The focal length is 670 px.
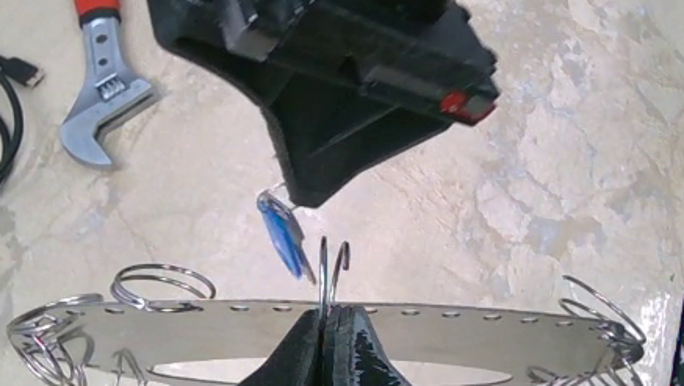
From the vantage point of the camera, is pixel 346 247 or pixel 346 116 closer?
pixel 346 116

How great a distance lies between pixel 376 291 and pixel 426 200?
67 millimetres

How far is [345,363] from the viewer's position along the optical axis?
110mm

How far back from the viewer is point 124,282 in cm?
40.8

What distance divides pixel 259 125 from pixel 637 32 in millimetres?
275

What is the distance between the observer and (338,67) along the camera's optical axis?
174 mm

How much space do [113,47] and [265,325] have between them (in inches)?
14.64

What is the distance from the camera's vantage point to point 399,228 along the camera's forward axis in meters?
0.413

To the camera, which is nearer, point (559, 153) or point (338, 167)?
point (338, 167)

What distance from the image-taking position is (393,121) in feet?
0.744

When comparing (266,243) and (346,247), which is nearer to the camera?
(346,247)

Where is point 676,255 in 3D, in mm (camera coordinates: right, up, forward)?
(202, -38, 395)

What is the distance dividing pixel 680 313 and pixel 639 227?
0.186 feet

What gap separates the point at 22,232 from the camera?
16.84 inches

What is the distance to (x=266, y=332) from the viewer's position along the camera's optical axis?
0.521ft

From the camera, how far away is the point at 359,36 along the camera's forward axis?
0.165 m

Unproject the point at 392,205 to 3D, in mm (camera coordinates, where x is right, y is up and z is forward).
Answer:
(32, -8, 421)

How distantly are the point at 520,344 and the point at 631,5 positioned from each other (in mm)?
403

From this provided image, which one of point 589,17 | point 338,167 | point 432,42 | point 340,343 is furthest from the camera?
point 589,17

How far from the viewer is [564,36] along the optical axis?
47.2 cm

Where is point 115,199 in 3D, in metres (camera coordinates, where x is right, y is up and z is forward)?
(-0.144, -0.004, 0.434)

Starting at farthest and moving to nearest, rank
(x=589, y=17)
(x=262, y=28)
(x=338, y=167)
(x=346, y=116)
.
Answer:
1. (x=589, y=17)
2. (x=338, y=167)
3. (x=346, y=116)
4. (x=262, y=28)

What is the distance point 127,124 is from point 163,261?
0.348 feet
